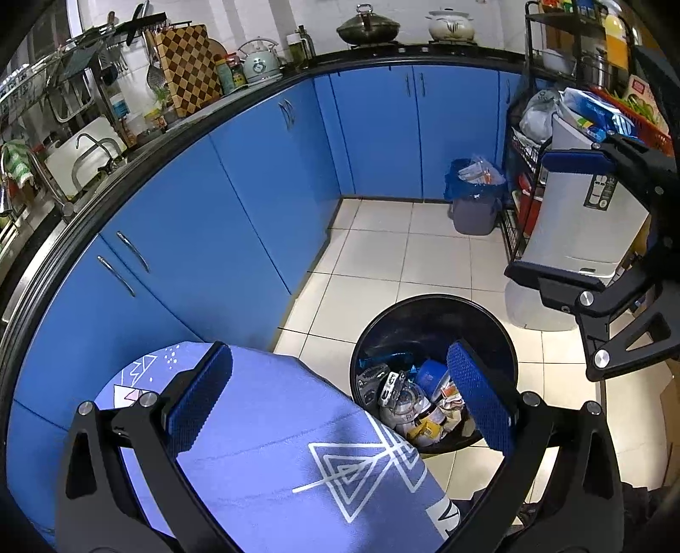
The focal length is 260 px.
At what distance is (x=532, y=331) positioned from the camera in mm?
765

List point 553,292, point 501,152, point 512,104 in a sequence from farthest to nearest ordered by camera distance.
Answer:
point 501,152 > point 512,104 > point 553,292

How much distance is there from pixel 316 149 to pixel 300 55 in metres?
0.707

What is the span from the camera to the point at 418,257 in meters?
1.115

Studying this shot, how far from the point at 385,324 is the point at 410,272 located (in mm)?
744

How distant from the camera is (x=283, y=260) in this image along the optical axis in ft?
3.174

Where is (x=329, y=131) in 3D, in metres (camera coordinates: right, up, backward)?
(-0.050, 0.708, -1.175)

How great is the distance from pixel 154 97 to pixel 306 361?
126.8cm

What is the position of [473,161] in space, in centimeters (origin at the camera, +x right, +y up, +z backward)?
(62.3, 52.0, -102.2)

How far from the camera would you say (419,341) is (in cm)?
46.1

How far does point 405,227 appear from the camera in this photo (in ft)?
4.132

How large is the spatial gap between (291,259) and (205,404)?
37.73 inches

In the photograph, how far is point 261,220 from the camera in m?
0.811

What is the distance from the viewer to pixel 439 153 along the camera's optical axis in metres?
1.089

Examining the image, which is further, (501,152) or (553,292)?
(501,152)

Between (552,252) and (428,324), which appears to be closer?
(428,324)

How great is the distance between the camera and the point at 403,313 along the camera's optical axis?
380 millimetres

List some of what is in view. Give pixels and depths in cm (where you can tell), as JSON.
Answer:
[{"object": "pale tiled floor", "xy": [407, 264], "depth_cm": 110.4}, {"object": "wire rack", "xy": [511, 212]}]
